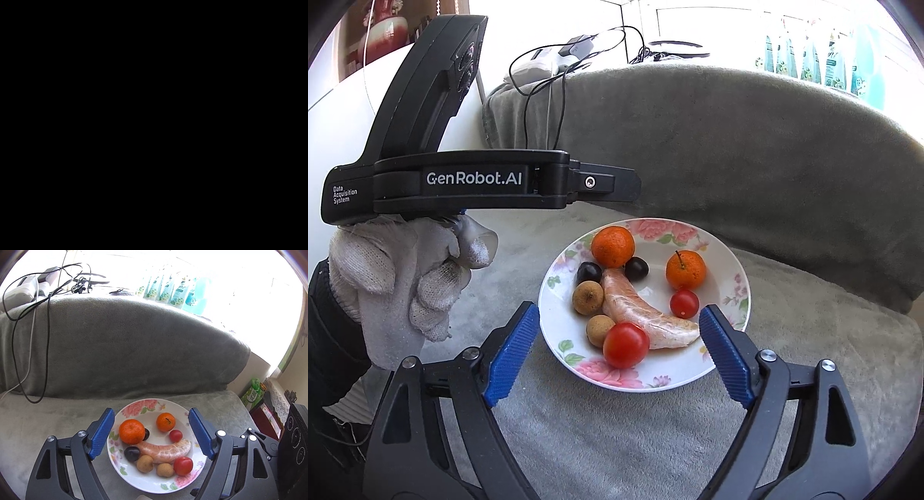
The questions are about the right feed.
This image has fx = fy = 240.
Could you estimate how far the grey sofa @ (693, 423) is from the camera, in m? About 0.126 meters
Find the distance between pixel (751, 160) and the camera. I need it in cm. About 20.3 centimeters
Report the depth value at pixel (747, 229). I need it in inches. About 9.9 inches
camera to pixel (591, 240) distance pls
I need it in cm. About 24.9 centimeters
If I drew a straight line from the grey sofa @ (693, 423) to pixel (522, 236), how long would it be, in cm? About 29.8 centimeters
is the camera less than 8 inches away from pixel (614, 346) Yes
